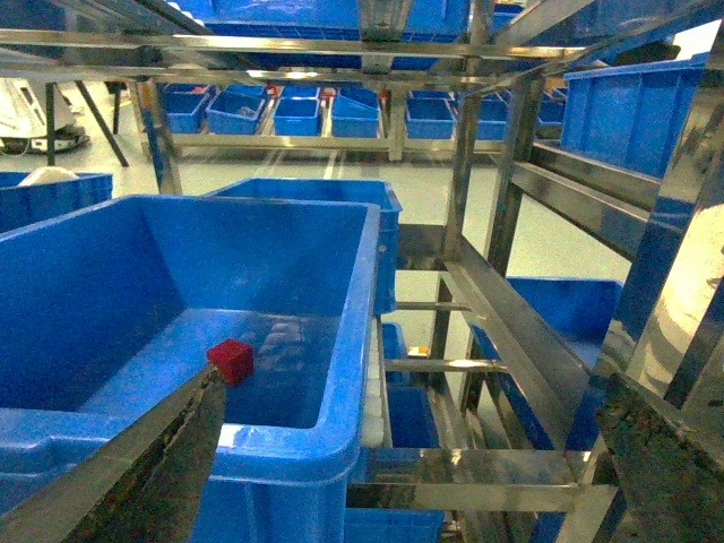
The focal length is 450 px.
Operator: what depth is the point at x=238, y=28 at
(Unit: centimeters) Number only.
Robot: 60.4
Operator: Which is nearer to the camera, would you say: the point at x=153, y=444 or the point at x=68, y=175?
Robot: point at x=153, y=444
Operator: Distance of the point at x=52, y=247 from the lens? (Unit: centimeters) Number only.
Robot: 47.5
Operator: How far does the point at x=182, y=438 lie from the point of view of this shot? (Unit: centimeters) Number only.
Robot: 7.7
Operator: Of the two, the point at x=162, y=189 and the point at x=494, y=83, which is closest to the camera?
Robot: point at x=494, y=83
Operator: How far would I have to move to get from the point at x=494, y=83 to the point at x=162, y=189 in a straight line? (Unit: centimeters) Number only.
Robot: 71.9
